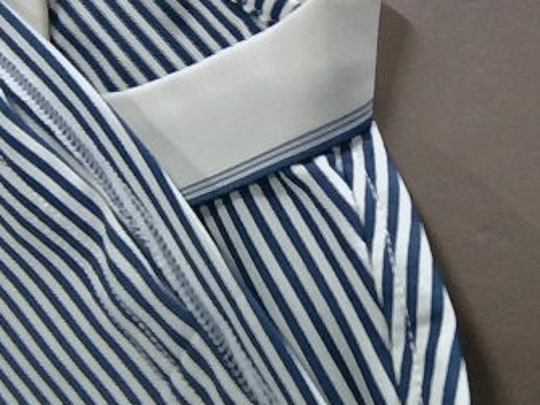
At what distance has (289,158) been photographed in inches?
8.12

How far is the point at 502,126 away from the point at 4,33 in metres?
0.167

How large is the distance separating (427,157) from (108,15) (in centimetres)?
12.0

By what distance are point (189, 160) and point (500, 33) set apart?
3.76 inches

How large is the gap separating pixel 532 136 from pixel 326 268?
64mm

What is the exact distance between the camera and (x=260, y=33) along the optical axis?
21.5 centimetres

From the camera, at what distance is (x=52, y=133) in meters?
0.242

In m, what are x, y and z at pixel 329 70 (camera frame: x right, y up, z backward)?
(0.016, 0.036, -0.202)

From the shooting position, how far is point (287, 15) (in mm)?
215

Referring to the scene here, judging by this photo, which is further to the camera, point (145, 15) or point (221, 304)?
point (145, 15)

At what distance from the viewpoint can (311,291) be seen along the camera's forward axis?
0.199m

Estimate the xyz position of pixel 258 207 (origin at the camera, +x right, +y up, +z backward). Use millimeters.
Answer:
(-3, -1, -212)

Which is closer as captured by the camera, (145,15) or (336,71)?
(336,71)

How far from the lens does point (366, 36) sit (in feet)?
0.662

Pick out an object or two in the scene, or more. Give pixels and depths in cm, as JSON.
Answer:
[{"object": "collar", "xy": [252, 83], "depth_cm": 21.3}]

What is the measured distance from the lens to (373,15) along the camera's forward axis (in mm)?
202

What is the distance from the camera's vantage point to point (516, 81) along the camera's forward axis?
7.61 inches

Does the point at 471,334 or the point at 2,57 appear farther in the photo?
the point at 2,57
